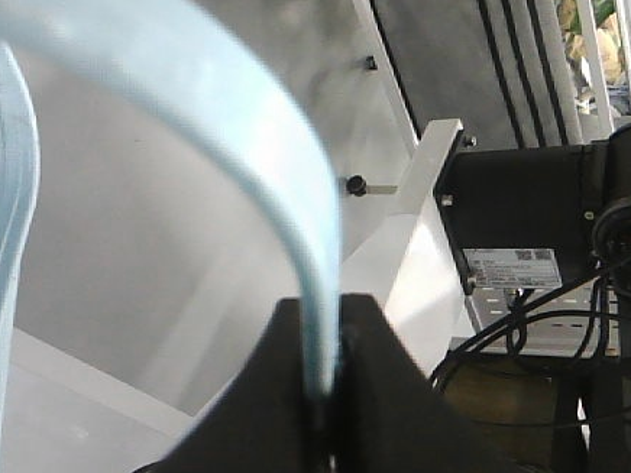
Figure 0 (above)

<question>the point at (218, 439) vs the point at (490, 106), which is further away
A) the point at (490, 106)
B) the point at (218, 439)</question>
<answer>A)</answer>
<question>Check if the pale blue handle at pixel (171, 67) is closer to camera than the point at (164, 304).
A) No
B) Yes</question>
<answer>B)</answer>
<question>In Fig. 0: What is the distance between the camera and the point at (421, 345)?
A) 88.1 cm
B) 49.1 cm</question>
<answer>B)</answer>
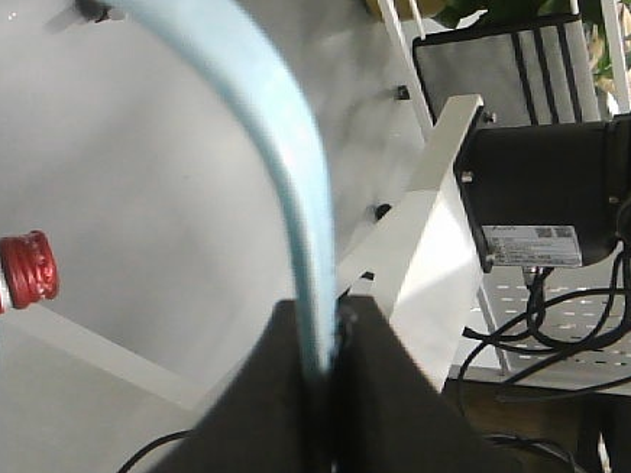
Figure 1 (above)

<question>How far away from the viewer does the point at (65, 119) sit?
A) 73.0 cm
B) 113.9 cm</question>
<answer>B)</answer>
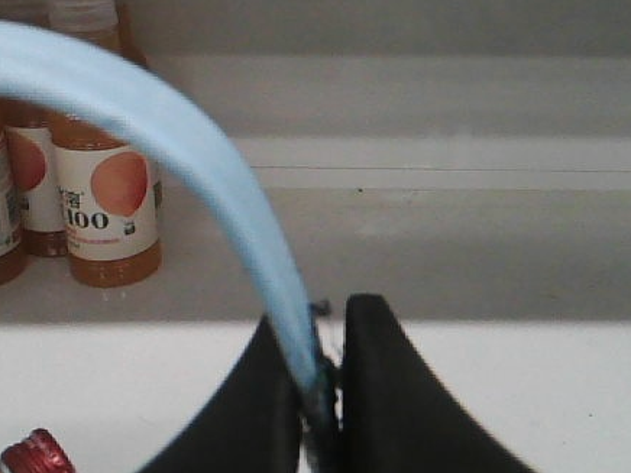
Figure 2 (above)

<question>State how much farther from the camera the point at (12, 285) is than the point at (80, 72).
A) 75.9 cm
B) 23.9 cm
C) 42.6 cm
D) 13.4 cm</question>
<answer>C)</answer>
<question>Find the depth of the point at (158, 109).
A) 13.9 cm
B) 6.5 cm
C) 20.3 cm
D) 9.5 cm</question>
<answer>D)</answer>
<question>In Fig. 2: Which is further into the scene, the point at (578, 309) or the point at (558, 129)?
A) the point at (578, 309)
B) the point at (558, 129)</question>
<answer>B)</answer>
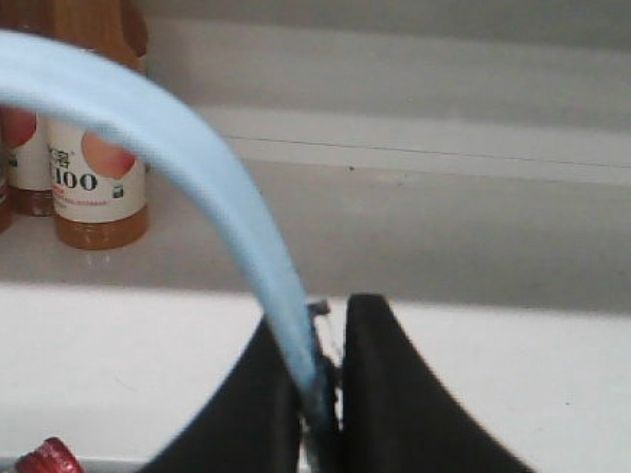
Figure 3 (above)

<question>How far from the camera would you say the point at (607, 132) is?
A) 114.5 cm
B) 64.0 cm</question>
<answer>B)</answer>
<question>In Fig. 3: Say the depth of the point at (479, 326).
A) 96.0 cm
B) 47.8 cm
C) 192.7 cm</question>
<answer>B)</answer>
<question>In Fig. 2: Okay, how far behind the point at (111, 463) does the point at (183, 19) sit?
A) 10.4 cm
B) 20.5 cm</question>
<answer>B)</answer>
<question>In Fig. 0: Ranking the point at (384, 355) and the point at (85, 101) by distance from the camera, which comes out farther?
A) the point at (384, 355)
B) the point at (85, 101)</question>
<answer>B)</answer>
